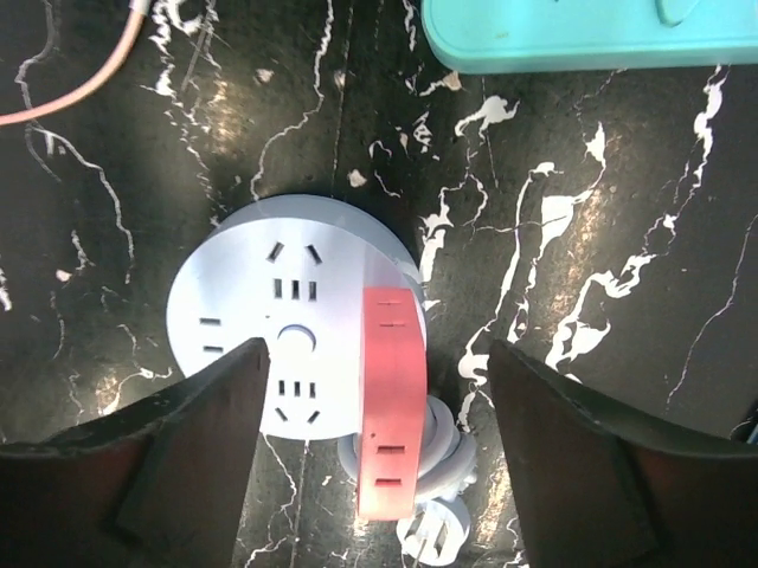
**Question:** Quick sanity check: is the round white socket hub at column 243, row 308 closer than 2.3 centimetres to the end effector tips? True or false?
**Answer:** false

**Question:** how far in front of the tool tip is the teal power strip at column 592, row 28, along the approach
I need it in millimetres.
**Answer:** That'd be 51 millimetres.

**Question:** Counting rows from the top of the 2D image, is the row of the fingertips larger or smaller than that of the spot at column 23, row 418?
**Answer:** The row number is smaller for the fingertips.

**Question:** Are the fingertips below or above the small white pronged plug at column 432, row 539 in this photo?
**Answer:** In the photo, the fingertips are above the small white pronged plug at column 432, row 539.

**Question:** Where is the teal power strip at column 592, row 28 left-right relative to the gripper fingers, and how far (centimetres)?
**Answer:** Looks like 5.8 centimetres to the right.

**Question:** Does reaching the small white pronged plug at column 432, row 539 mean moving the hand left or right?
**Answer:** The answer is right.

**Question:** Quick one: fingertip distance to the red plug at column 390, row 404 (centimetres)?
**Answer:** It's 3.2 centimetres.

